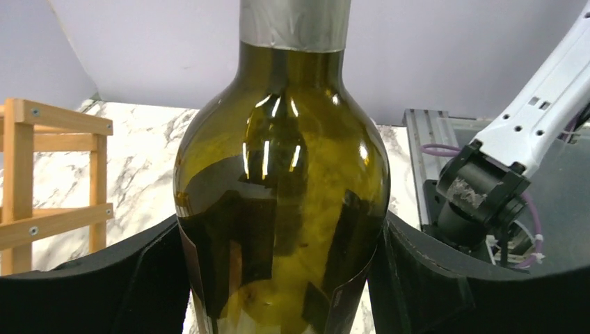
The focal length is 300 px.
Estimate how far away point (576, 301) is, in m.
0.038
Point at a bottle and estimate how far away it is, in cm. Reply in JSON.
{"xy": [281, 182], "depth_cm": 7.8}
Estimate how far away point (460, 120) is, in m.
0.633
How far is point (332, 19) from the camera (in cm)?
7.5
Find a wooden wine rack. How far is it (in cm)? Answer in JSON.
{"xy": [48, 121], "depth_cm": 27.7}
